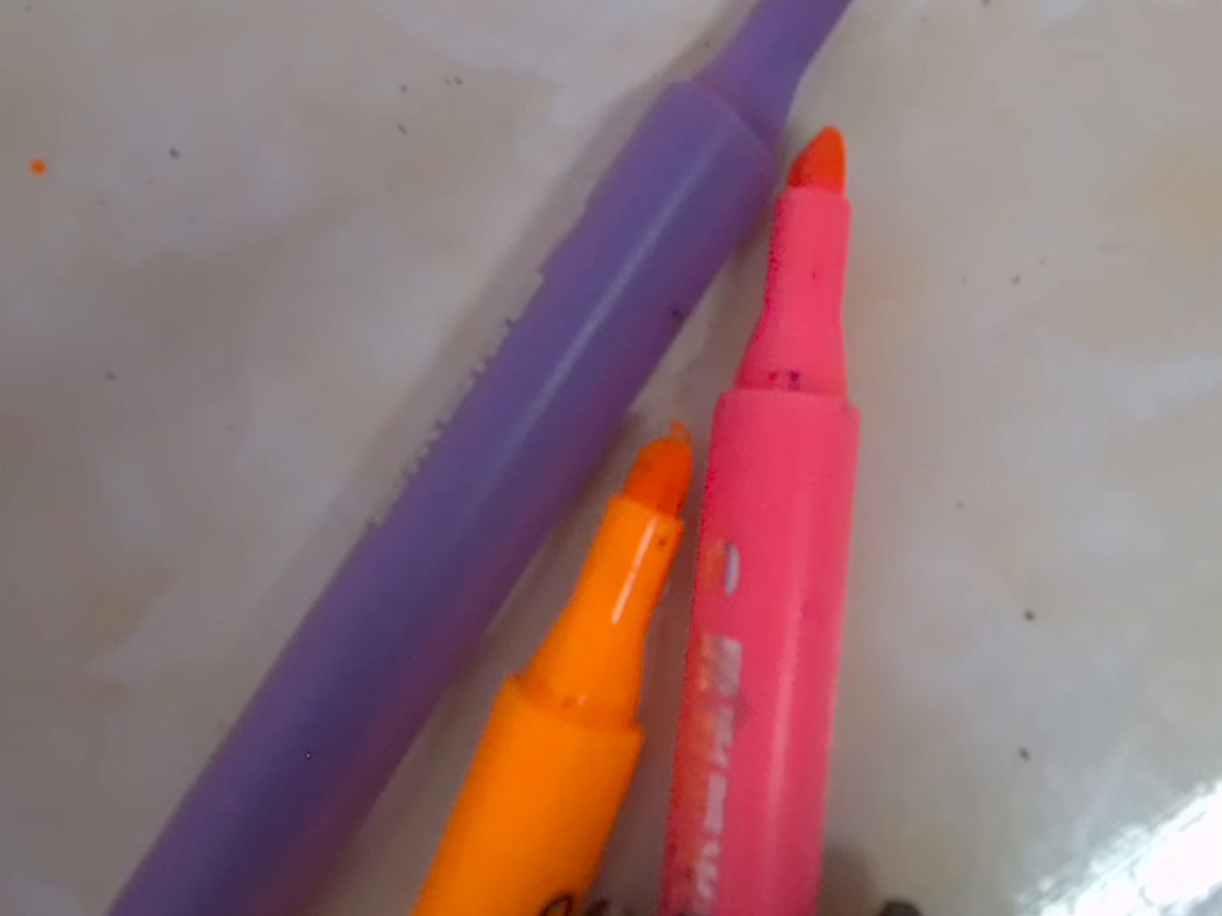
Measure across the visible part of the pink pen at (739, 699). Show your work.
Real size ≈ 1.4 cm
Opposite edges: (683, 694), (833, 708)
Size in the image = √((833 − 683)² + (708 − 694)²) = 151 px
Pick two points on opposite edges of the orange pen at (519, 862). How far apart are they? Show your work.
Real size ≈ 1.4 cm
Opposite edges: (444, 833), (589, 890)
Size in the image = √((589 − 444)² + (890 − 833)²) = 156 px
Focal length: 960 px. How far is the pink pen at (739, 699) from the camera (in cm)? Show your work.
Depth = focal length × real size / size in the image = 960 × 1.4 / 151 = 8.9 cm
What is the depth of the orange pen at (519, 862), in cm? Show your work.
Depth = focal length × real size / size in the image = 960 × 1.4 / 156 = 8.6 cm
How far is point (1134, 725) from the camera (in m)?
0.100
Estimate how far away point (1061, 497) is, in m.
0.102
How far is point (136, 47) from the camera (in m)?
0.107
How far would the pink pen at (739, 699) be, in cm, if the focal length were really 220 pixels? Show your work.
Depth = focal length × real size / size in the image = 220 × 1.4 / 151 = 2.0 cm
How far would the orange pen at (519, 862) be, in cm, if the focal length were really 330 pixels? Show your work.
Depth = focal length × real size / size in the image = 330 × 1.4 / 156 = 3.0 cm
